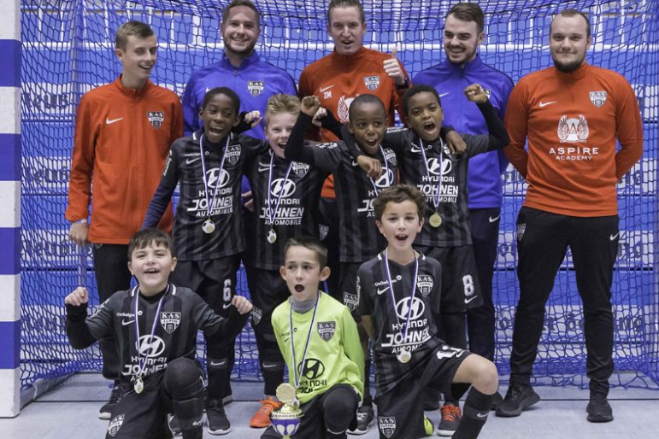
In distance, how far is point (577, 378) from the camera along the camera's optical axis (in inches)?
191

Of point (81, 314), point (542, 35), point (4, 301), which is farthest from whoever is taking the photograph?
point (542, 35)

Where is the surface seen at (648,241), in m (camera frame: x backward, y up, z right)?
(-5.25, -0.14, 1.97)

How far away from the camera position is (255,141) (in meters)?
3.91

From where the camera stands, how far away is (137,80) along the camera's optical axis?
407 centimetres

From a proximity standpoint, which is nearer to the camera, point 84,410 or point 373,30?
point 84,410

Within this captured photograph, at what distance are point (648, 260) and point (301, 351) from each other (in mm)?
2894

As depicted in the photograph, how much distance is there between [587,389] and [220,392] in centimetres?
200

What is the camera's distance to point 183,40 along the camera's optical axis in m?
5.49

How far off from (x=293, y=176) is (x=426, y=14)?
194 centimetres

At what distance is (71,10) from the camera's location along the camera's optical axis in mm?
4776

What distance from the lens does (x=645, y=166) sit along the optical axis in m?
5.19

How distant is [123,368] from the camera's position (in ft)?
11.2

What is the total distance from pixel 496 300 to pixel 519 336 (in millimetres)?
1579

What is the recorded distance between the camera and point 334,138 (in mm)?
4308

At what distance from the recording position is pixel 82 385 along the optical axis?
466 centimetres

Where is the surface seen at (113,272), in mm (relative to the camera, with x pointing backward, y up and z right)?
(-4011, -249, -1008)

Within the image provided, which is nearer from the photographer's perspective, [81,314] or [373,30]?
[81,314]

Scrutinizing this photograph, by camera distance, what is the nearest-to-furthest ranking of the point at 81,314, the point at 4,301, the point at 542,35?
the point at 81,314, the point at 4,301, the point at 542,35

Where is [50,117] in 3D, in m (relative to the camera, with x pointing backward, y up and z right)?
(-4.54, 0.54, -1.47)

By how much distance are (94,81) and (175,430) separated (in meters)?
2.48

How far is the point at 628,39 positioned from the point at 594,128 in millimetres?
1663

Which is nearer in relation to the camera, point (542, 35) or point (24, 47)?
point (24, 47)
